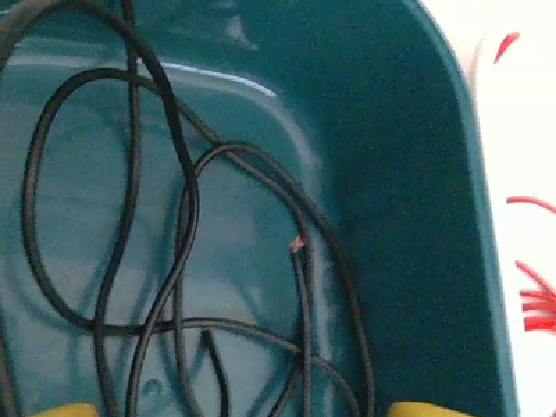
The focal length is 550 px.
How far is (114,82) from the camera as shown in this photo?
0.570 ft

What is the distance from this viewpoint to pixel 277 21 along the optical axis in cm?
17.0

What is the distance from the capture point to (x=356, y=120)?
0.190 m

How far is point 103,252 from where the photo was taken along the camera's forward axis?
0.162 m

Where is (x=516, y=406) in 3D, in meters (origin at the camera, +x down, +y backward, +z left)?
(0.053, -0.150, -0.064)

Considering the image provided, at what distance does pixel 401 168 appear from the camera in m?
0.180

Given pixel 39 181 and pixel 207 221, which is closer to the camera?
pixel 39 181

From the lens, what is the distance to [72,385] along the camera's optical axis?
15.0cm

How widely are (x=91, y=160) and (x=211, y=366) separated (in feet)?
0.247

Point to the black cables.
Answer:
[185, 216]

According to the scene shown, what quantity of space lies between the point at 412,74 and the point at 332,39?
27 mm

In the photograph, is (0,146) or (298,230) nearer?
(0,146)

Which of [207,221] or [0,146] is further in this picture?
[207,221]

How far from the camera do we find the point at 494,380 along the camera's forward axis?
5.91 inches

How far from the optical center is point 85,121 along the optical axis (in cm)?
16.7

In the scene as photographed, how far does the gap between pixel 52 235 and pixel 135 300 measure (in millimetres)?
32

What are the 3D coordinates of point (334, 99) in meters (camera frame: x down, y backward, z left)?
(-0.037, -0.192, -0.019)

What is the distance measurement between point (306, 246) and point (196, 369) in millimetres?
58
